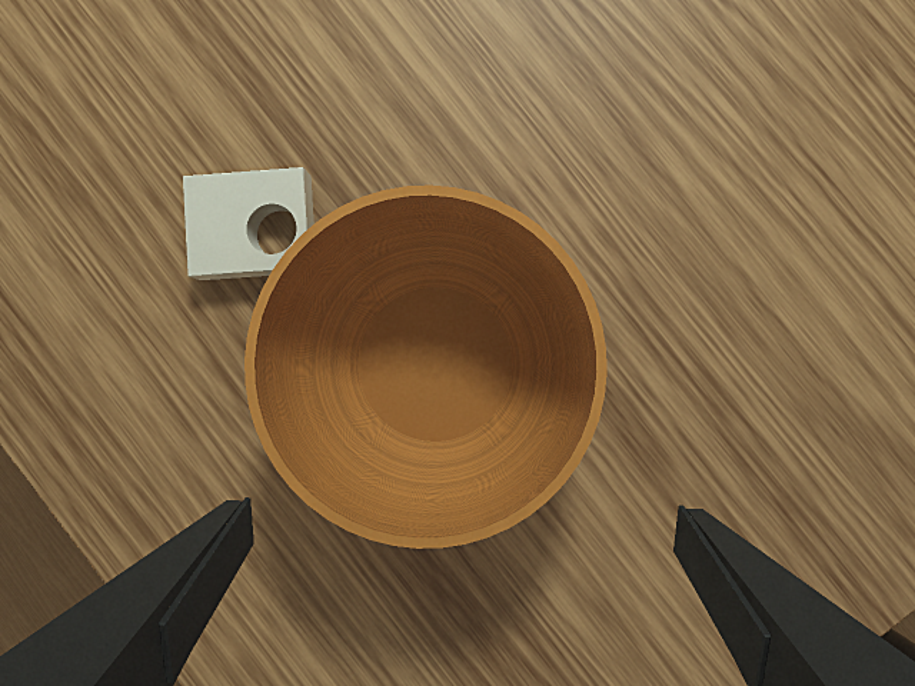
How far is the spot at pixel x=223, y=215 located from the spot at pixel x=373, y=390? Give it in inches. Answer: 4.9
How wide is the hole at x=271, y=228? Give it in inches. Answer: 1.1
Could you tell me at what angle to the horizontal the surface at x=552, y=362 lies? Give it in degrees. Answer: 53
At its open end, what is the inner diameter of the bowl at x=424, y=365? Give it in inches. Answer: 6.0
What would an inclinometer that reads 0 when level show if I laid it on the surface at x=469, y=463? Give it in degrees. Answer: 47
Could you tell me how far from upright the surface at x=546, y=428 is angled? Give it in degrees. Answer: 29
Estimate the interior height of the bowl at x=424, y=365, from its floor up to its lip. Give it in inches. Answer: 2.8
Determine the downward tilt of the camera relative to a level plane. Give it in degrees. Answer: 88
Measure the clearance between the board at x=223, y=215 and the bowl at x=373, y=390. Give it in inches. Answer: 0.7
